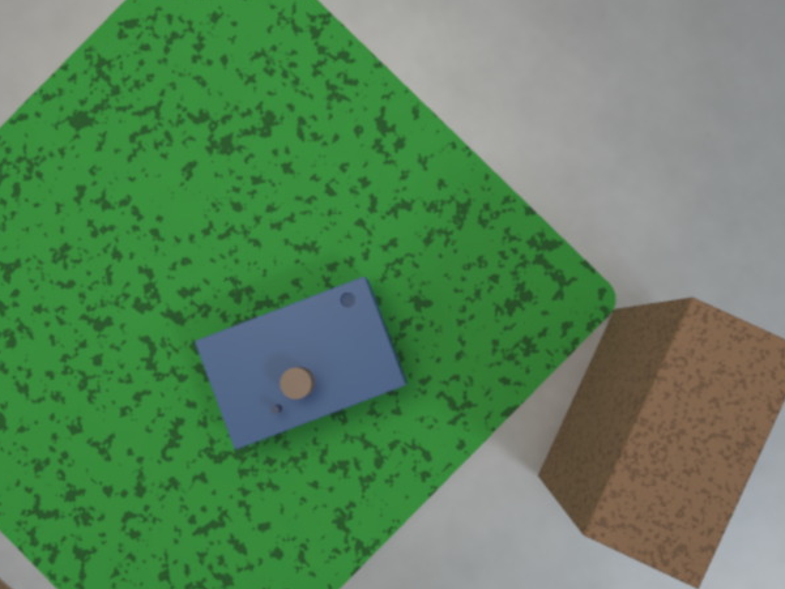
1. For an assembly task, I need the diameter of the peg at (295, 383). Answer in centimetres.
2.0
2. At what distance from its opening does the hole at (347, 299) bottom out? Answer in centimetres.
0.6
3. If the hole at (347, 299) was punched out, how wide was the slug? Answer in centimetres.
1.0
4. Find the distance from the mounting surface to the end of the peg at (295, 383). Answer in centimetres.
1.8
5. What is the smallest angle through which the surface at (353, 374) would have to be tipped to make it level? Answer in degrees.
0
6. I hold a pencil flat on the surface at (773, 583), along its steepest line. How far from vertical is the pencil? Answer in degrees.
90
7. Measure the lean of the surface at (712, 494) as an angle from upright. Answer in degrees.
90
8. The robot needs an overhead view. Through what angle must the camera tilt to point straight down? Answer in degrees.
4
